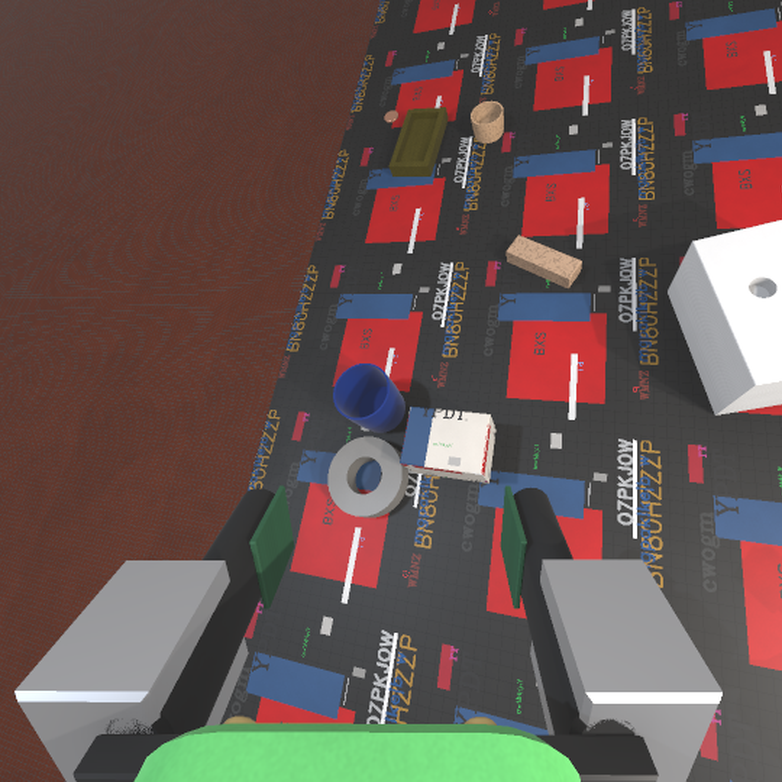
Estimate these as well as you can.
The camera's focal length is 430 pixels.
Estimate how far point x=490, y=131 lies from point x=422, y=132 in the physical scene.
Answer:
8.6 cm
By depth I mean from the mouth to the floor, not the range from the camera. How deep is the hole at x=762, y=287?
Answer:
1.0 cm
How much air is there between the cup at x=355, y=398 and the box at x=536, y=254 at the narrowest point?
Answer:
16.6 cm
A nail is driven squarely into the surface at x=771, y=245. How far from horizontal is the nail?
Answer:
90°
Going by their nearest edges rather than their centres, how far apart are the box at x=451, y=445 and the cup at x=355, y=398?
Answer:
1.9 cm
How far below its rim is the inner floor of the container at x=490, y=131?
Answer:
1.8 cm
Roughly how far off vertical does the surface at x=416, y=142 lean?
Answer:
90°
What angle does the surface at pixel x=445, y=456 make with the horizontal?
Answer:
0°
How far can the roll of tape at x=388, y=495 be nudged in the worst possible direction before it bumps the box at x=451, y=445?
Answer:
0.7 cm
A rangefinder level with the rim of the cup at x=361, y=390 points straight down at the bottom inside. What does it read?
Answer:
4.7 cm
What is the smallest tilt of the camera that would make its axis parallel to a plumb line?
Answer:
27°
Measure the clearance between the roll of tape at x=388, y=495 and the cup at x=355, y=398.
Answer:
0.7 cm
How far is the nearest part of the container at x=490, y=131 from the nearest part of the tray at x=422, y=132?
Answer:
3.7 cm
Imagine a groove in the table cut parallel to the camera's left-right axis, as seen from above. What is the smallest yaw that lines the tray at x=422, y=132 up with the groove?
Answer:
74°
